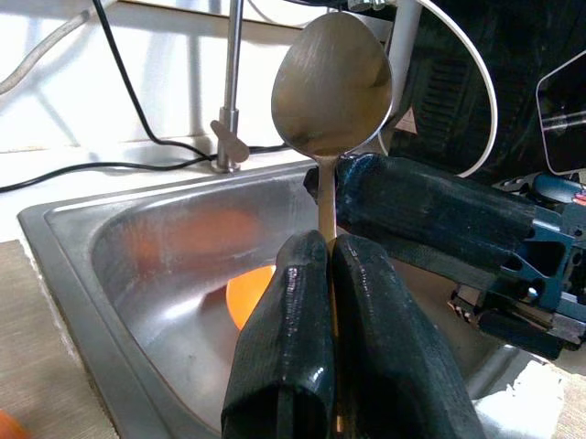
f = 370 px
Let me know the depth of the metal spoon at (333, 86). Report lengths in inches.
About 5.4in

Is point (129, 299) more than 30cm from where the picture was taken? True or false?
True

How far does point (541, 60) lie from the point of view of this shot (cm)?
About 50.2cm

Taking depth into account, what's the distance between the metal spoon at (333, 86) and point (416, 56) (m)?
About 0.574m

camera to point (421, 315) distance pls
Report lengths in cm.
About 6.5cm

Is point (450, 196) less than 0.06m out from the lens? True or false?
False

